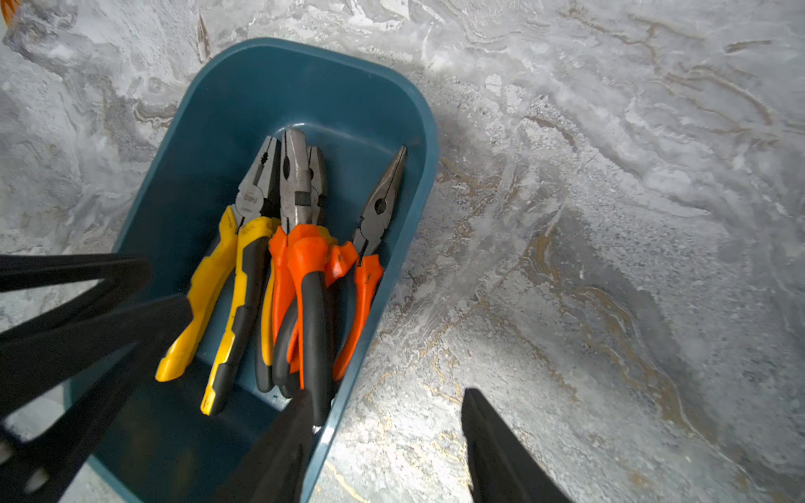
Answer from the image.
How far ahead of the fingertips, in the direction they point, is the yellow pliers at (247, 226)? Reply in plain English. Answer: The approach-axis offset between the TCP and the yellow pliers at (247, 226) is 10.8 centimetres.
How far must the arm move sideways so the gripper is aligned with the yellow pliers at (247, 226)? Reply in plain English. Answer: To be in line with the yellow pliers at (247, 226), the fingertips should slide 9.5 centimetres to the left.
